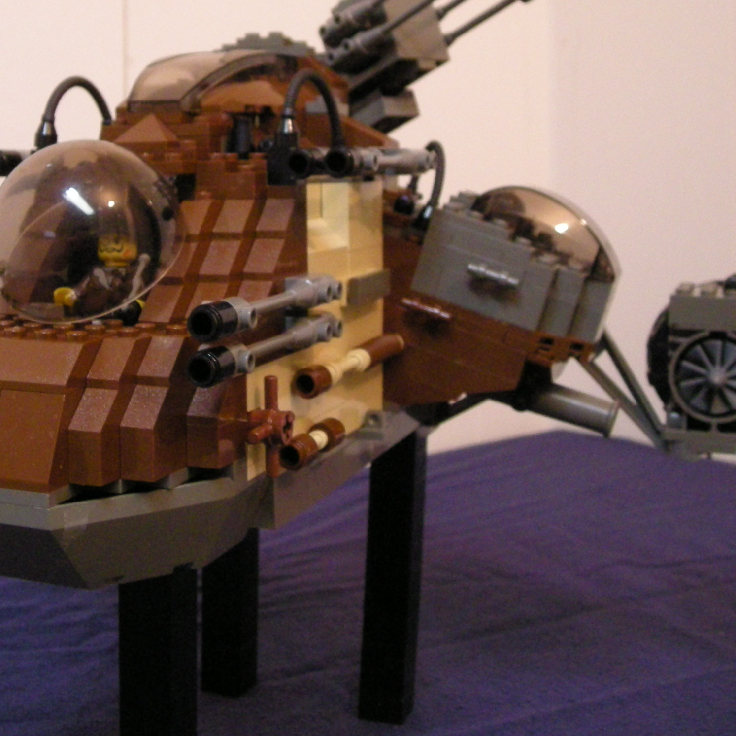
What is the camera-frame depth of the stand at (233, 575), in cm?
43.1
